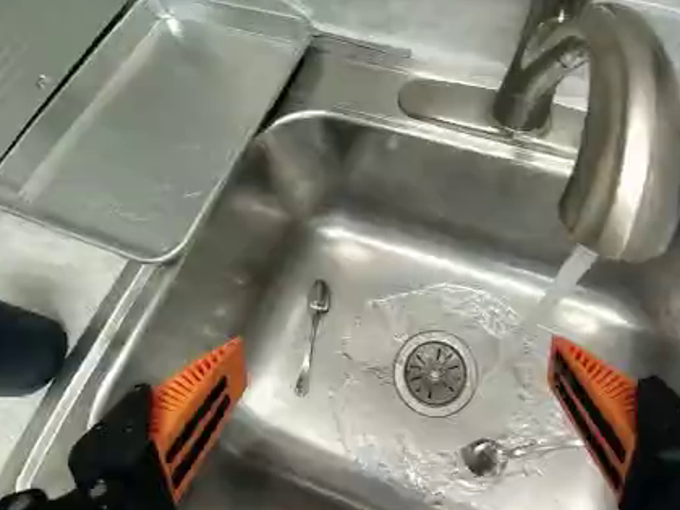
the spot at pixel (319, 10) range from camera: 18 inches
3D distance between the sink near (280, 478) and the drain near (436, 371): 9 inches
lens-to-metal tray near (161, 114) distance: 18 inches
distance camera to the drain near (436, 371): 20 inches
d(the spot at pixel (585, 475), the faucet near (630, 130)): 18 inches
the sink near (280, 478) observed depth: 18 inches
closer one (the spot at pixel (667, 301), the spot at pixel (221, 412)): the spot at pixel (221, 412)
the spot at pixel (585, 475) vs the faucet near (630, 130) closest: the faucet near (630, 130)
